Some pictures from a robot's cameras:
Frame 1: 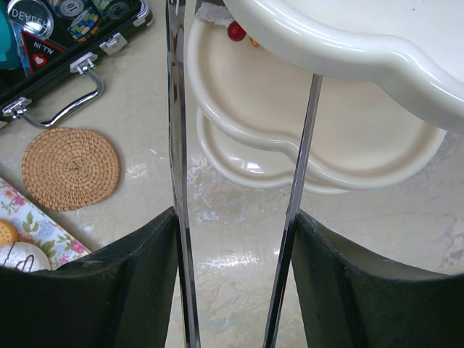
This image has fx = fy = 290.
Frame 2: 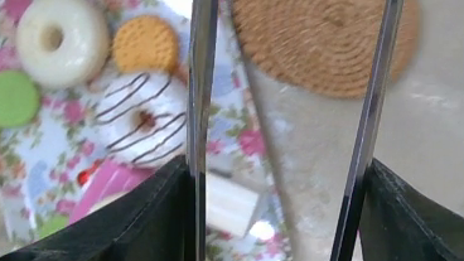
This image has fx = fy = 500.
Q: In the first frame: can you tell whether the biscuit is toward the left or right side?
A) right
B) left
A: B) left
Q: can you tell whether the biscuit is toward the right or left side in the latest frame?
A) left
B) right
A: A) left
